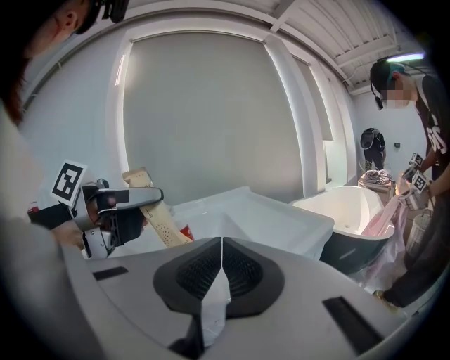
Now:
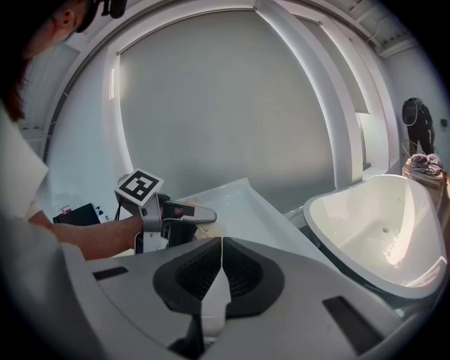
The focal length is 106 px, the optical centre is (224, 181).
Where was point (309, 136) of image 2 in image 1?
[286, 156]
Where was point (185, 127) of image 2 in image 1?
[194, 135]
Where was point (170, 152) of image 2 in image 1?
[175, 155]
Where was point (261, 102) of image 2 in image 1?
[257, 126]
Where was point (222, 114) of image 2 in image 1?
[227, 130]
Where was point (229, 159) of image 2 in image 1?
[229, 169]
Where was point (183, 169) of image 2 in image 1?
[187, 174]
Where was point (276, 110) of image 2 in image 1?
[266, 135]
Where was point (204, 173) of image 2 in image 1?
[207, 179]
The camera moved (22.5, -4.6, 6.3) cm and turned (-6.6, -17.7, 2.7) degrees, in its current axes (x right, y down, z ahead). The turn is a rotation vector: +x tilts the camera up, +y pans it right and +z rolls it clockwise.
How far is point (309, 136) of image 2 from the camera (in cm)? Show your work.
Match in image 1: (286, 156)
Lens distortion: too large to triangulate
Estimated depth ≈ 59.1 cm
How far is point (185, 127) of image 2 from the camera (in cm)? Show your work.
Match in image 1: (194, 135)
Lens distortion: too large to triangulate
Estimated depth ≈ 58.4 cm
